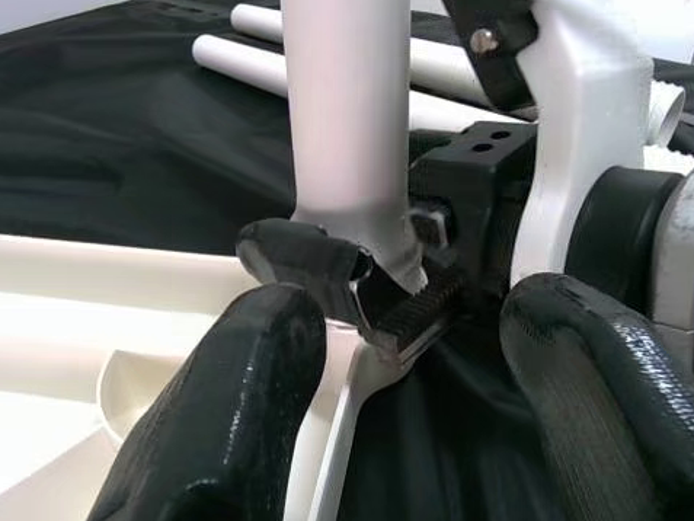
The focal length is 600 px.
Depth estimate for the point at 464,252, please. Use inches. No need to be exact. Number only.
6
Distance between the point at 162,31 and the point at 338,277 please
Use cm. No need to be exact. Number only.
46
